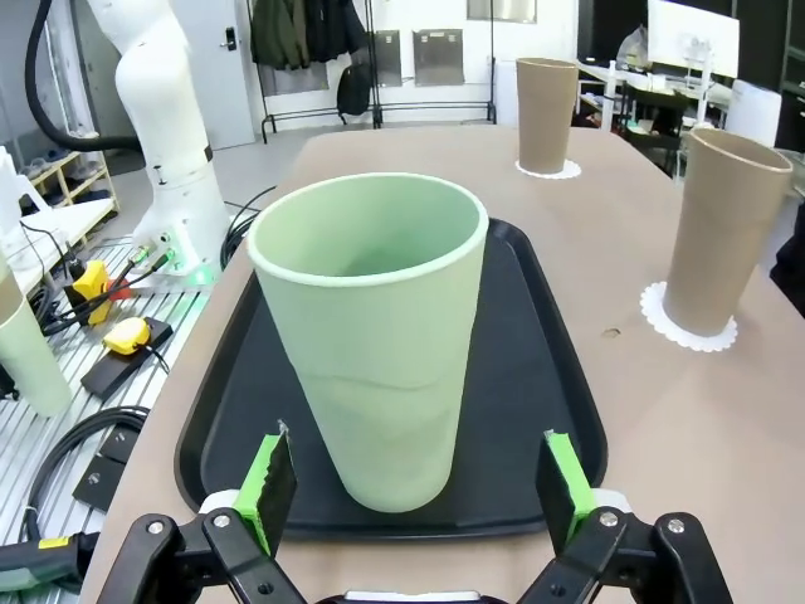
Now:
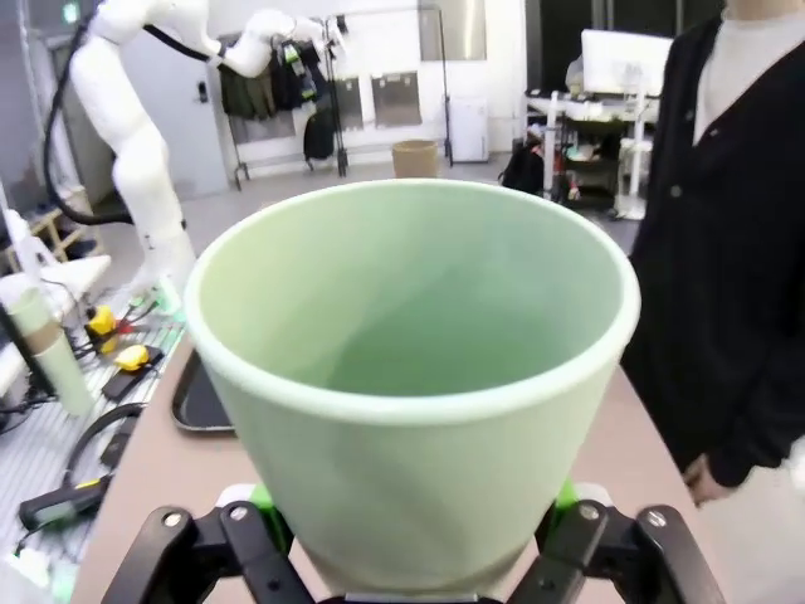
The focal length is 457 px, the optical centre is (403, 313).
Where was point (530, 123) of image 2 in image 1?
[583, 92]
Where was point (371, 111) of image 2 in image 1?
[411, 67]
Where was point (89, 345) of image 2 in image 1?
[72, 314]
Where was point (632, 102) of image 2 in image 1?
[695, 80]
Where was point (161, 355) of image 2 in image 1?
[168, 332]
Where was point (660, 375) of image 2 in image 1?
out of view
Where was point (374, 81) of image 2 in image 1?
[415, 35]
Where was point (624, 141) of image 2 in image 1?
[685, 119]
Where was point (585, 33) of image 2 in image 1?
[652, 2]
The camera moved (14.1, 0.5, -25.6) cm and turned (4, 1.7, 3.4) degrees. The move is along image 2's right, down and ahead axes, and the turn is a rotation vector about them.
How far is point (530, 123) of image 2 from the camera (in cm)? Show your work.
Same point in image 1: (583, 92)
Lens distortion: too large to triangulate
Depth ≈ 332.4 cm
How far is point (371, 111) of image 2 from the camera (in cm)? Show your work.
Same point in image 1: (411, 67)
Lens distortion: too large to triangulate
Depth ≈ 398.6 cm
